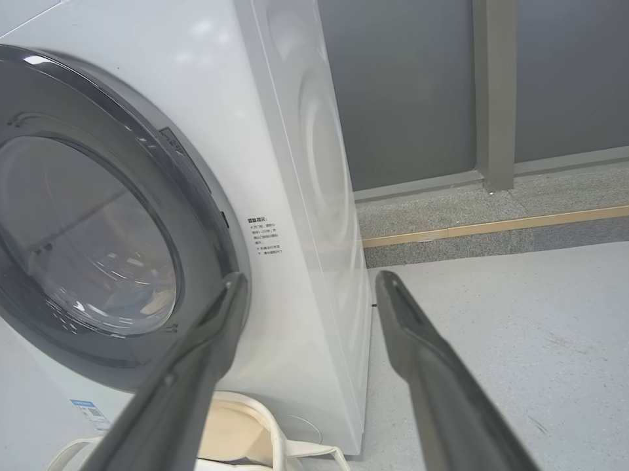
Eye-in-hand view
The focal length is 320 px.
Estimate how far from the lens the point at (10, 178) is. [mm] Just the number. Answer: 430
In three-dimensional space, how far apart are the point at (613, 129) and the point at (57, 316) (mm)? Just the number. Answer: 1564
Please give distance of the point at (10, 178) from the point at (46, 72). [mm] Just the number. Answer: 225
